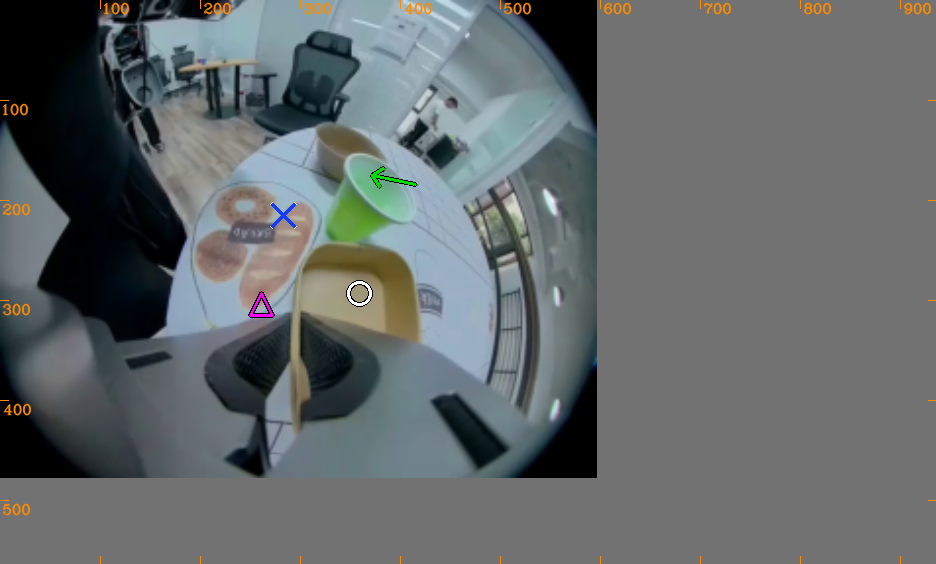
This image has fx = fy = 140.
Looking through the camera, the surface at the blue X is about 15.7 cm away.
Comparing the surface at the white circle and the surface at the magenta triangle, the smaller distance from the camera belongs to the surface at the magenta triangle.
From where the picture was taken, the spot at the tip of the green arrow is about 12.3 cm away.
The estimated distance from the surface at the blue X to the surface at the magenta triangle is 9.7 cm.
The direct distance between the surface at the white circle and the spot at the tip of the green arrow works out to 12.2 cm.
